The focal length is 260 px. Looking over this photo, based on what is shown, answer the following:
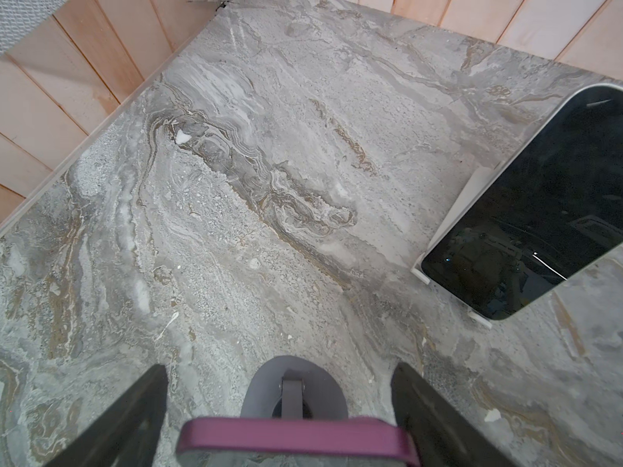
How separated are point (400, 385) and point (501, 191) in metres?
0.152

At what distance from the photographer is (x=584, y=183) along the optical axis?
0.170 meters

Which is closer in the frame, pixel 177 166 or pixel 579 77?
pixel 177 166

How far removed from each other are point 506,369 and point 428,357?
0.058 m

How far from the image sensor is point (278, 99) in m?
0.325

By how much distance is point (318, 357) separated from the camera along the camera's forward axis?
22.6 cm

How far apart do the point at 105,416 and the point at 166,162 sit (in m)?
0.287

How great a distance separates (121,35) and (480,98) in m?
0.483

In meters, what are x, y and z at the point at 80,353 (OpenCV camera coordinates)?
(-0.214, 0.105, 0.217)

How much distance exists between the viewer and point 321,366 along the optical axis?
0.732ft

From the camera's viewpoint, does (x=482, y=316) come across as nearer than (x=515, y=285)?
No

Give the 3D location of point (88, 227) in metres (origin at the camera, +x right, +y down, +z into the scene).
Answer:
(-0.248, -0.007, 0.260)

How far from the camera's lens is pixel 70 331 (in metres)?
0.224

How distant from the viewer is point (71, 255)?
9.79 inches

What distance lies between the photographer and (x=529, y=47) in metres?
0.347

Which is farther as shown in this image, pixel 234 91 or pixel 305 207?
pixel 234 91

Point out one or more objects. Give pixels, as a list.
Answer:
- white stand (470, 192)

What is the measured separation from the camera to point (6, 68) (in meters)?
0.250
